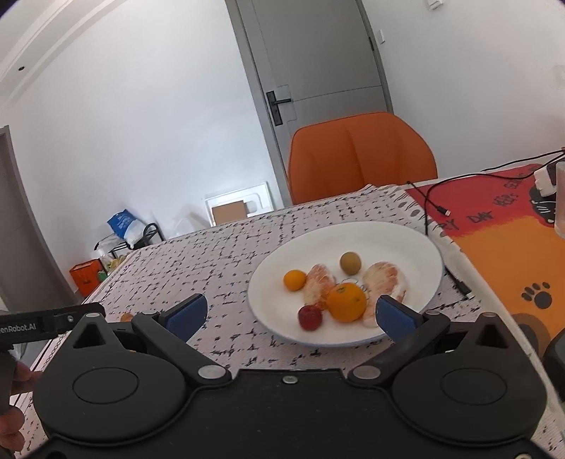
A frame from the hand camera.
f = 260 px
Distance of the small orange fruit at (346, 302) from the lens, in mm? 228mm.
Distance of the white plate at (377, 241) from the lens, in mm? 321mm.
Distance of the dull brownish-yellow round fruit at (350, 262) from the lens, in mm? 299mm.
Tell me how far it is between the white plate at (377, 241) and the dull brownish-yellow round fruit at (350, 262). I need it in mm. approx 53mm
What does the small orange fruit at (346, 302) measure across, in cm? Maybe 3.6cm.
